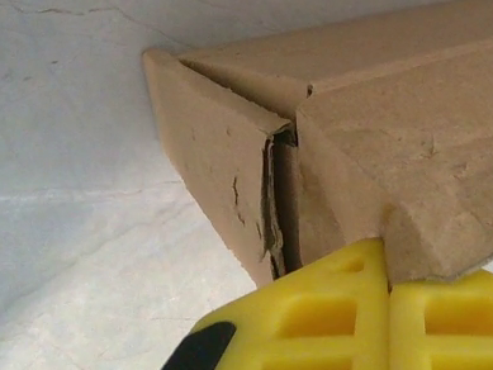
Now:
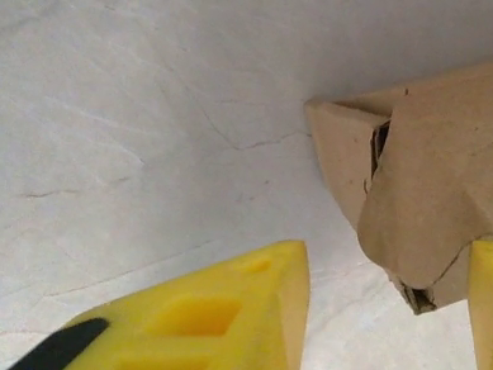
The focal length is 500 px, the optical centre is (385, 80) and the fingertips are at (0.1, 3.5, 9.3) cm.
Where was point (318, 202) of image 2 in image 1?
[122, 103]
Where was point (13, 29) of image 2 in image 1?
out of view
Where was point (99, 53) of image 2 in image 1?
out of view
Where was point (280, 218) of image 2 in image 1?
[65, 112]
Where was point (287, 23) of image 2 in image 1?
out of view
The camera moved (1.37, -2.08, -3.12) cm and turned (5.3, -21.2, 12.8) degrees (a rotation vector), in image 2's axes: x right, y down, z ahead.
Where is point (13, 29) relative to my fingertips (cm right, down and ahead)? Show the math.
Match in image 1: out of view, so can't triangulate
Depth ≈ 23.6 cm
Right of the camera ≈ -17.9 cm
Down from the camera ≈ -2.4 cm
Offset = (right, down, depth) - fingertips = (-17.9, -2.4, 23.6) - (0.1, 3.5, 9.3) = (-18.0, -5.9, 14.3) cm
If I closed now, would that point be between the fingertips? no
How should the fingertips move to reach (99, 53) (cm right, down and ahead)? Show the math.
Match in image 1: out of view, so can't triangulate
Depth ≈ 24.8 cm
Right of the camera ≈ -14.4 cm
Down from the camera ≈ -1.3 cm
Offset = (right, down, depth) - fingertips = (-14.4, -1.3, 24.8) - (0.1, 3.5, 9.3) = (-14.5, -4.8, 15.5) cm
If I closed now, would that point be between the fingertips? no
